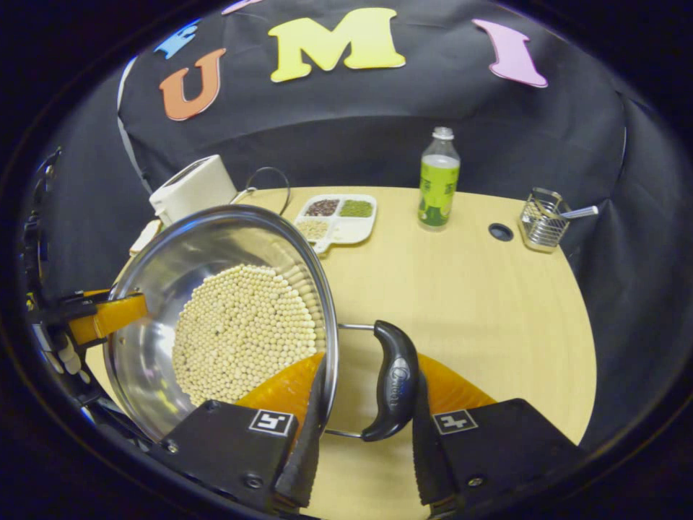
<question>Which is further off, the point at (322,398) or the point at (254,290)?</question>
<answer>point at (254,290)</answer>
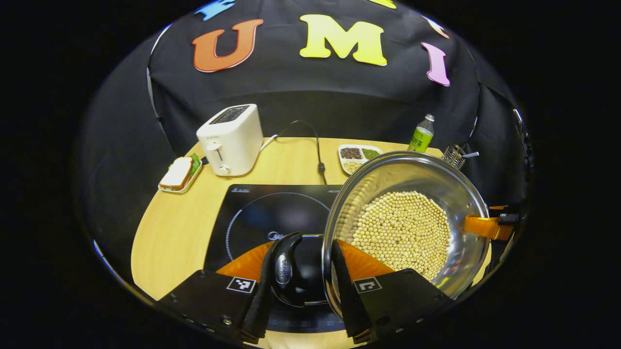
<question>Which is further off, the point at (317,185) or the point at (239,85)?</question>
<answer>point at (239,85)</answer>
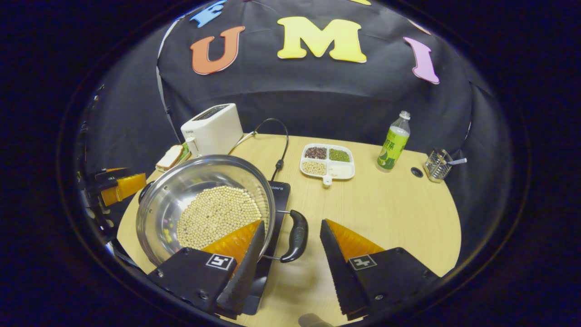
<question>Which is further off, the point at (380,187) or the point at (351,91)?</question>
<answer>point at (351,91)</answer>
